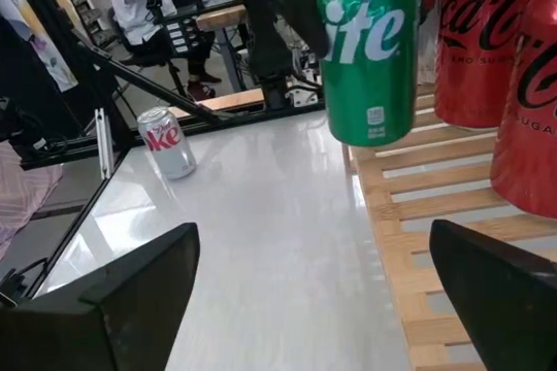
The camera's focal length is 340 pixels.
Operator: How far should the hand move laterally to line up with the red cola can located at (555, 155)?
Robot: Right by 0.121 m
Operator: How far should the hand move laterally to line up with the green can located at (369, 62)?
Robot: Right by 0.041 m
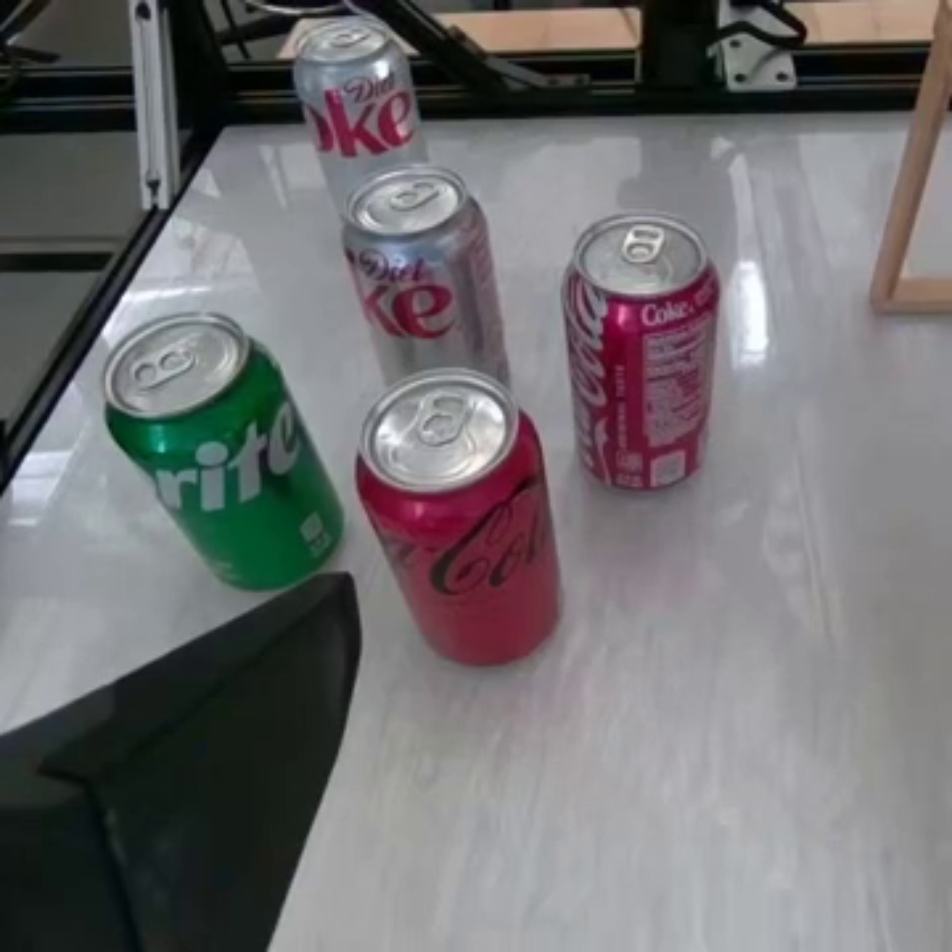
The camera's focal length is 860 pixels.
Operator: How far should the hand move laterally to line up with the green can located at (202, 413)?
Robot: Left by 0.150 m
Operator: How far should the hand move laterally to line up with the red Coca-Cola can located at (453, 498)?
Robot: Left by 0.054 m
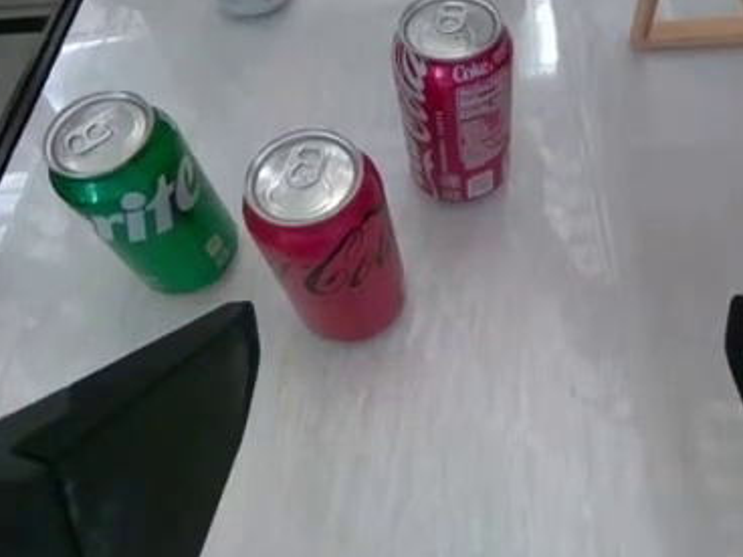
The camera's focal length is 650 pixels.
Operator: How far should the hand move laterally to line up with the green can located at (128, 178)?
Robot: Left by 0.156 m
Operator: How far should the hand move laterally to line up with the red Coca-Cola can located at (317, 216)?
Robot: Left by 0.060 m
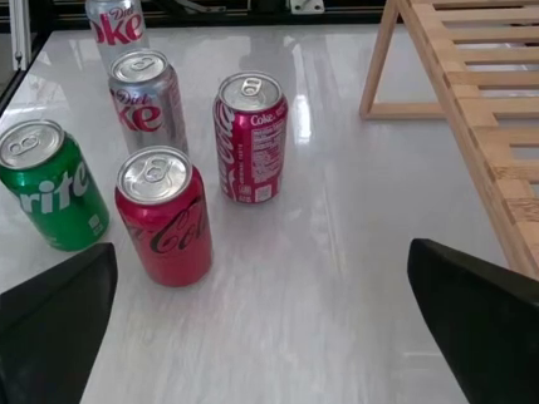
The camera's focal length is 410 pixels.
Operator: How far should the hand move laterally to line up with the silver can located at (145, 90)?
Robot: Left by 0.083 m
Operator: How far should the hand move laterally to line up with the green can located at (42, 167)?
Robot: Left by 0.150 m
